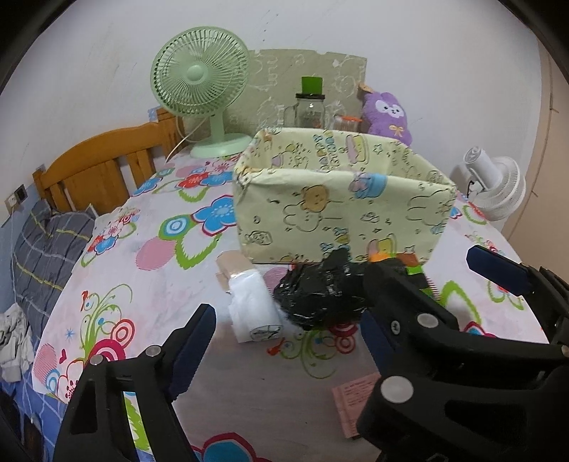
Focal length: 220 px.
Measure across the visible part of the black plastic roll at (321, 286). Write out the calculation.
True size ~ 4.9 cm
Endpoints: (313, 262), (335, 325)
Size in the image = sqrt((335 - 313)**2 + (325 - 262)**2) = 67 px
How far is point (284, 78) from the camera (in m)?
0.485
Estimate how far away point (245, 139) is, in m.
0.513
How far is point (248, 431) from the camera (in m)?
0.102
